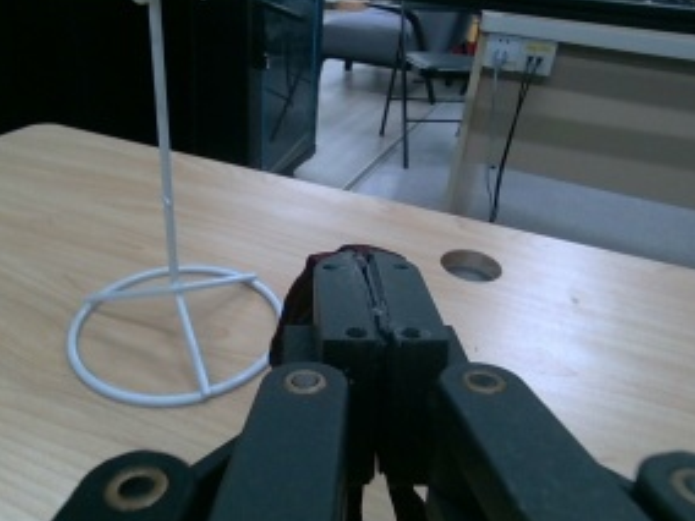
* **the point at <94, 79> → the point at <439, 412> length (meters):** 1.38
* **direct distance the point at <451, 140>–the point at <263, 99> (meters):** 1.28
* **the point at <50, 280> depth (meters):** 0.37
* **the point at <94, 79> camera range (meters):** 1.23
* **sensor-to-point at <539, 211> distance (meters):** 2.10
